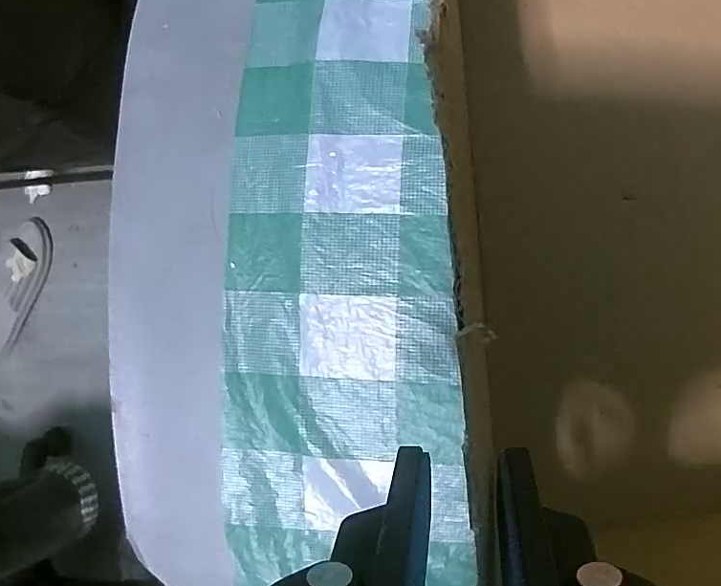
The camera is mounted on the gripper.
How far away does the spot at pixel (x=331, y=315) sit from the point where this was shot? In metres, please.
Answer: 0.213
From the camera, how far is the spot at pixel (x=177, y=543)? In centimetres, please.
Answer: 22.4
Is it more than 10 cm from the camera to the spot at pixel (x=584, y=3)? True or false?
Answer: True
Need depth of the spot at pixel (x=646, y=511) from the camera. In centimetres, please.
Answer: 18.4
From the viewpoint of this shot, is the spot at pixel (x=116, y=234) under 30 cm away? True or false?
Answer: True
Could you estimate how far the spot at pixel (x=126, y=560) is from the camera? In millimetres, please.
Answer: 997
